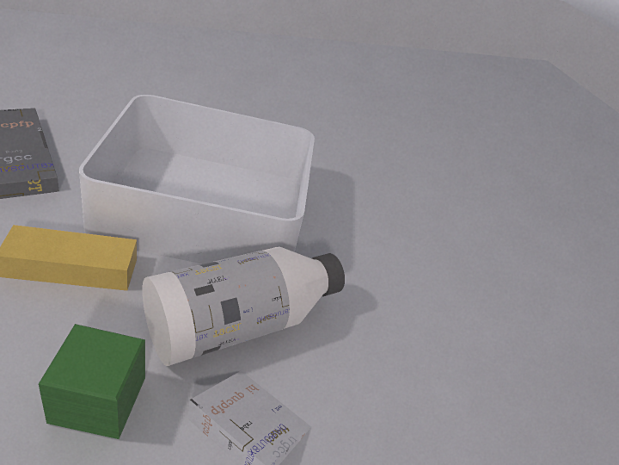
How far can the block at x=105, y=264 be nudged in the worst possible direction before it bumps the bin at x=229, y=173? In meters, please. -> 0.01 meters
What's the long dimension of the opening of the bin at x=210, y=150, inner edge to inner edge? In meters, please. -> 0.16 meters
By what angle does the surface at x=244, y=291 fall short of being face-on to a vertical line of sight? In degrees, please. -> 31 degrees
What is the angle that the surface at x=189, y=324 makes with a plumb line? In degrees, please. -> 38 degrees
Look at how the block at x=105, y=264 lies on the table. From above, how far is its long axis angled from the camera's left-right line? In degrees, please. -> 2 degrees
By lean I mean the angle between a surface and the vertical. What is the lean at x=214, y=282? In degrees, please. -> 80 degrees
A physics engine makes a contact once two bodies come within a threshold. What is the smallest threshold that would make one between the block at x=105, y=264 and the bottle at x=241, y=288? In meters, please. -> 0.03 meters
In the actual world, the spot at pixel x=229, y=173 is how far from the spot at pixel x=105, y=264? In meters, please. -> 0.18 meters
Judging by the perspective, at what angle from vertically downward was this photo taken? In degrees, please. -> 51 degrees
